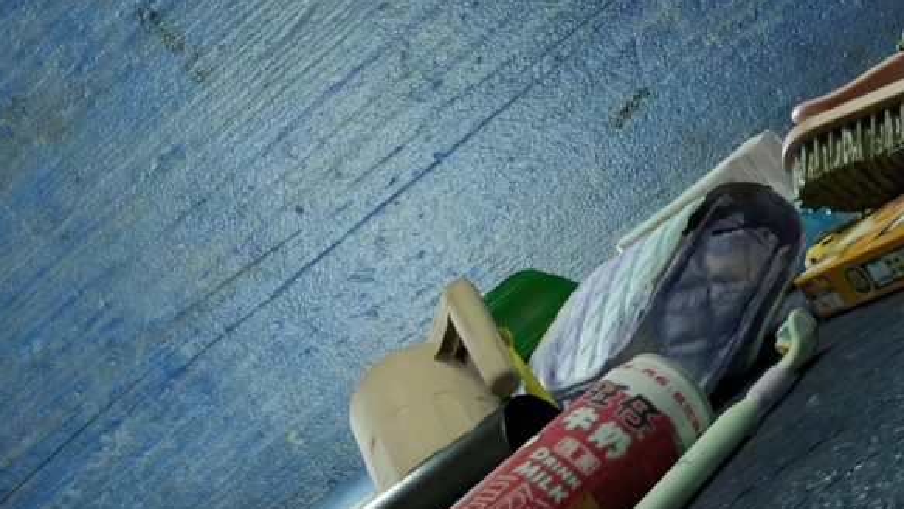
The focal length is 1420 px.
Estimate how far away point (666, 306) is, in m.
0.751
